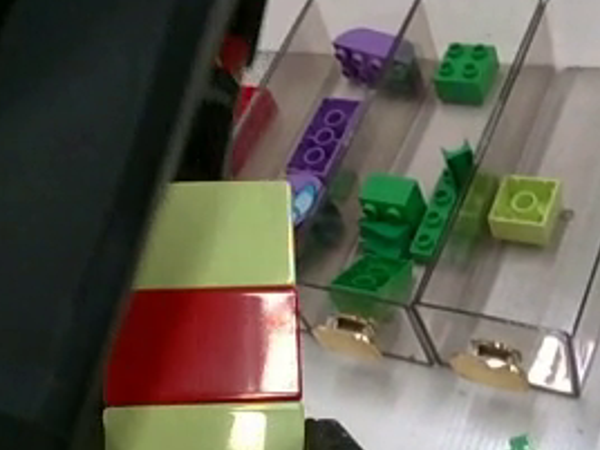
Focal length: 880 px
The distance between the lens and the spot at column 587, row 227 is fifty-one centimetres.
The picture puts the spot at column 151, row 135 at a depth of nine centimetres.
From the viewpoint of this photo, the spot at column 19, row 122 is nine centimetres away.
